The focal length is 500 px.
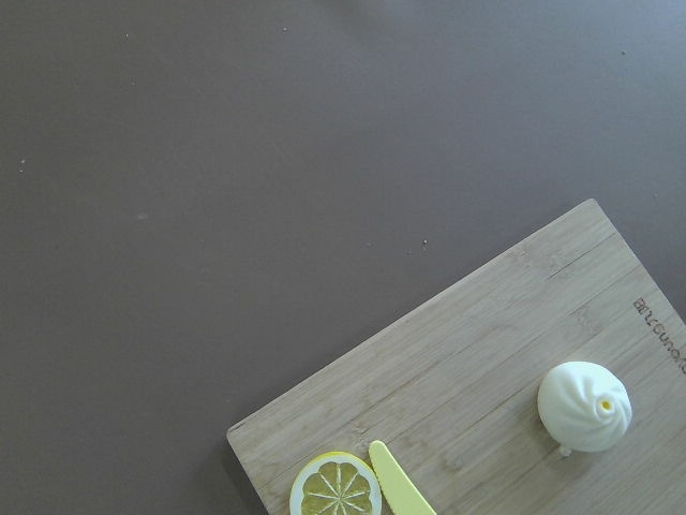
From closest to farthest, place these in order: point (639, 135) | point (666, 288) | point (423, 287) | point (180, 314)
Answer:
point (180, 314) < point (423, 287) < point (666, 288) < point (639, 135)

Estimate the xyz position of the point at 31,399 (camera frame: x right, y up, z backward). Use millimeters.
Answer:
(-200, -89, -318)

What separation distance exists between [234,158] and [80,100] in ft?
0.400

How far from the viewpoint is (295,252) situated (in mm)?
369

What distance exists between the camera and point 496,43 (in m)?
0.445

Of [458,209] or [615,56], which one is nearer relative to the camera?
[458,209]

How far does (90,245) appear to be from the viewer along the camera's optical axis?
13.71 inches

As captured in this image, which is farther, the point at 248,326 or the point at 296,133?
the point at 296,133

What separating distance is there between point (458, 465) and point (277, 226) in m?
0.208

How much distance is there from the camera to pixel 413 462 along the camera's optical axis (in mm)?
327

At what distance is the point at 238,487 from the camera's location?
322 mm

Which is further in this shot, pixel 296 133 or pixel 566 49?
pixel 566 49

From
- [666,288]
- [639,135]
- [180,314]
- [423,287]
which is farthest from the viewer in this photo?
[639,135]

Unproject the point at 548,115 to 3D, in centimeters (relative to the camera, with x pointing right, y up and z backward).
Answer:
(17.8, 12.6, -43.4)

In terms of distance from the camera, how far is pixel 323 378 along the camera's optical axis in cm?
33.4

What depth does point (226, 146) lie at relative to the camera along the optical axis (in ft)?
1.255

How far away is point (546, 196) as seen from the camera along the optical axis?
1.352ft

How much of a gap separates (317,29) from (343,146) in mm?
109

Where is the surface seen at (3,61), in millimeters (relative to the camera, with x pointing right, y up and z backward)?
(-256, 150, -373)

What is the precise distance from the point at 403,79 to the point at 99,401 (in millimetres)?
336

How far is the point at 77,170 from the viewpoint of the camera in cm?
36.0

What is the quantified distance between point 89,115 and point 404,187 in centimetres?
24.5

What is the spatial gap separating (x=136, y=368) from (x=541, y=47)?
1.413 ft
